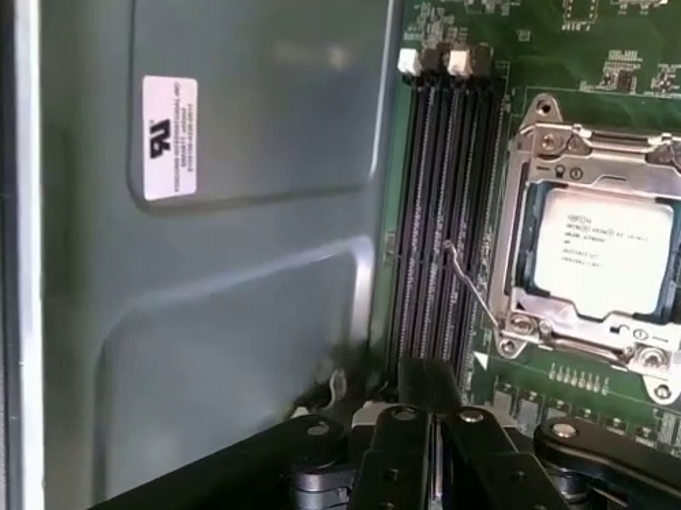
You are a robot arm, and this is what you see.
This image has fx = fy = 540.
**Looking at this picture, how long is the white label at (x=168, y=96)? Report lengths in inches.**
Somewhere around 1.2 inches.

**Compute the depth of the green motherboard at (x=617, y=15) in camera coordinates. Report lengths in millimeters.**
It's 183 millimeters away.

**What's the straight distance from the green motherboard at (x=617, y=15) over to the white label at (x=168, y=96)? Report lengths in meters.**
Roughly 0.147 meters.

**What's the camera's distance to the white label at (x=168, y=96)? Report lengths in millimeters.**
That's 132 millimeters.

